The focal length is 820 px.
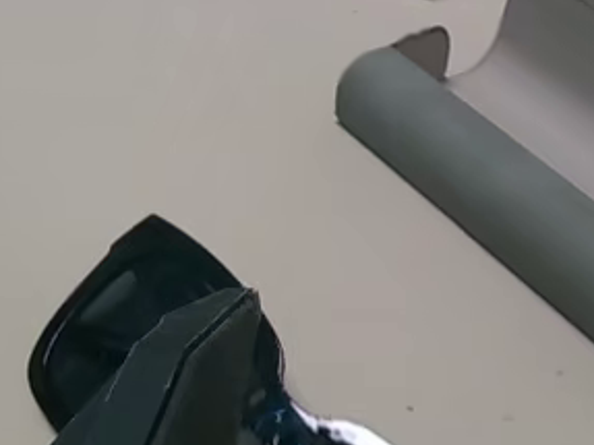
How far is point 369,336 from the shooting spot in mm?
219

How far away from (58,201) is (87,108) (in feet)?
0.148

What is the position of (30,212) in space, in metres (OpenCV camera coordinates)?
(-0.073, -0.003, 0.236)

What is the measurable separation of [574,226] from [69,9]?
201mm

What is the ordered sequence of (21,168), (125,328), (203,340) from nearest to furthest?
(203,340) < (125,328) < (21,168)

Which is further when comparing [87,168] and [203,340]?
[87,168]

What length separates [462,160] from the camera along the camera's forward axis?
254mm

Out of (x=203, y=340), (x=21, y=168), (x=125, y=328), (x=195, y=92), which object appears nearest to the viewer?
(x=203, y=340)

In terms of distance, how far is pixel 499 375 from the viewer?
21.5 centimetres

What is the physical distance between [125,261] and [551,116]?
0.578 ft

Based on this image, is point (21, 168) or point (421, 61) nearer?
point (21, 168)

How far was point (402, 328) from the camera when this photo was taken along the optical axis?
22.3 cm

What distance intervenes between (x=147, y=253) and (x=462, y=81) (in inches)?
6.27

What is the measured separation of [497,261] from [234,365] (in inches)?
6.04

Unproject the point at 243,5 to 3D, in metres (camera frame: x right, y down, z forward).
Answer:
(-0.021, -0.088, 0.338)

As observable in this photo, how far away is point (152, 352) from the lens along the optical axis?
0.103 metres

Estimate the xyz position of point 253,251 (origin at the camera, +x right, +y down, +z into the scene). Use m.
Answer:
(-0.012, 0.008, 0.237)

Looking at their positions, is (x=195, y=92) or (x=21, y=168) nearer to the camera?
(x=21, y=168)

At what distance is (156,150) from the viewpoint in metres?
0.264

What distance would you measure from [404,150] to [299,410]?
0.108 meters

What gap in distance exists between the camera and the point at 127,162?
0.257 m

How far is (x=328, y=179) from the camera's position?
10.45 inches

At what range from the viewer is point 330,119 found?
0.948ft
